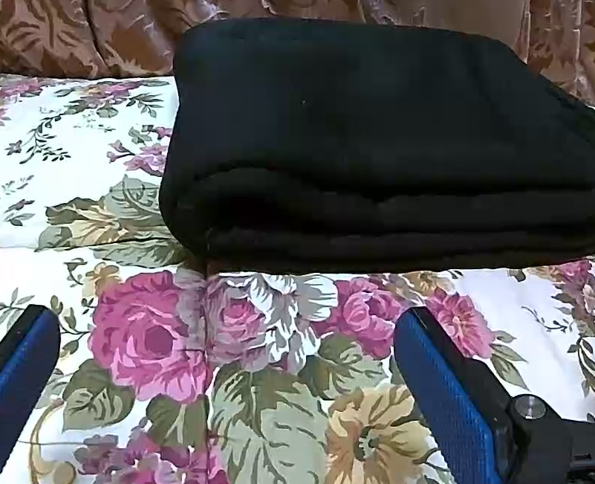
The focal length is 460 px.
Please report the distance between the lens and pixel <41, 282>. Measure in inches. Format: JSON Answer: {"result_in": 7.0}
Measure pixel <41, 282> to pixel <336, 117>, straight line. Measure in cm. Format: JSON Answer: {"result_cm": 15.9}
